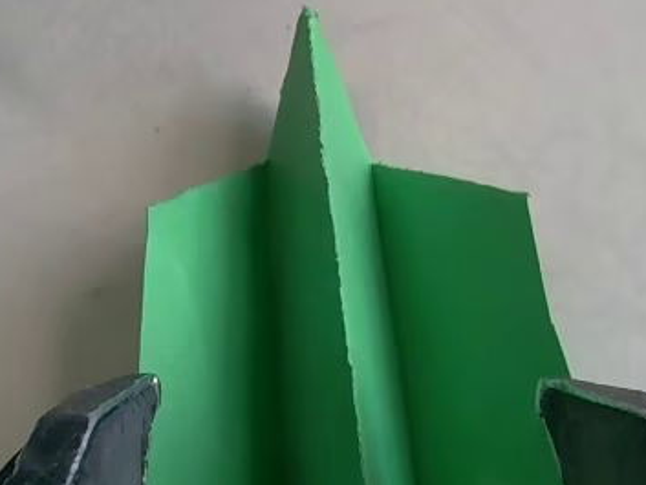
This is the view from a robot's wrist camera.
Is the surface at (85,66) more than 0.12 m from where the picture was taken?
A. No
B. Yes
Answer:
B. Yes
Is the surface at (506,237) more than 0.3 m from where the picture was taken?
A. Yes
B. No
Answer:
B. No
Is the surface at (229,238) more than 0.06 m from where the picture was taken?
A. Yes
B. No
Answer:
A. Yes
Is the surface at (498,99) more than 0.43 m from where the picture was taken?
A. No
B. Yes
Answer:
A. No
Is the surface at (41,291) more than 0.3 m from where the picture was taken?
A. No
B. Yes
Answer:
A. No
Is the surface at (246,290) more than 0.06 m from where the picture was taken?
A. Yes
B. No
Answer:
A. Yes
